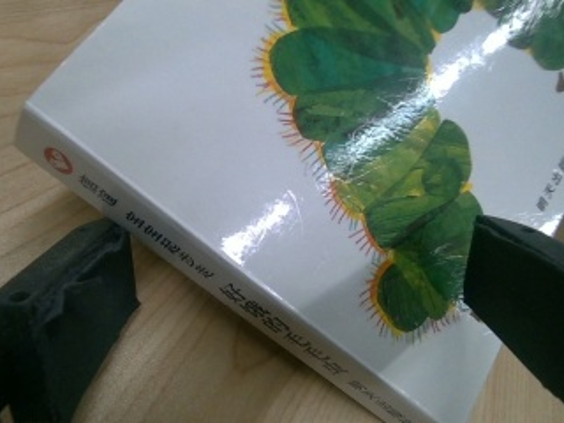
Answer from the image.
Operator: Find the depth of point (529, 284).
Robot: It's 0.08 m away.
Operator: Tell me the distance from the viewpoint to point (437, 275).
Robot: Its depth is about 0.10 m.
Operator: Which one's nearer, point (371, 319) or point (547, 207)?
Robot: Point (371, 319) is nearer.
Operator: Depth to point (32, 51), please.
Robot: Estimated at 0.13 m.
